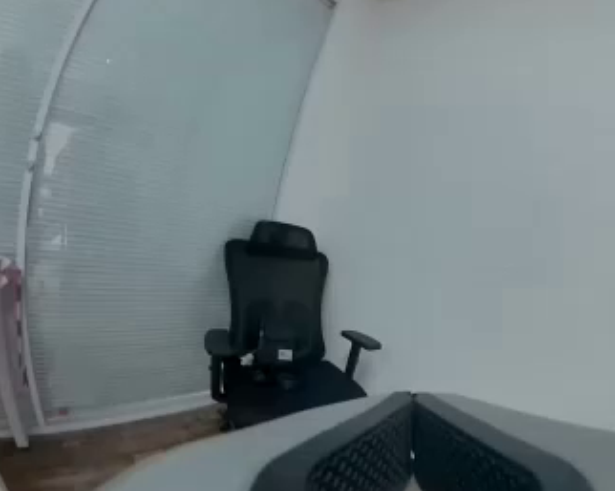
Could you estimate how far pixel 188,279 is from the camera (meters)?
That's 1.40 meters.
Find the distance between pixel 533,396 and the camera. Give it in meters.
Pixel 533,396 sits about 0.74 meters away.
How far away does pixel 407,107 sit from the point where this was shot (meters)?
The camera is 1.29 meters from pixel 407,107.
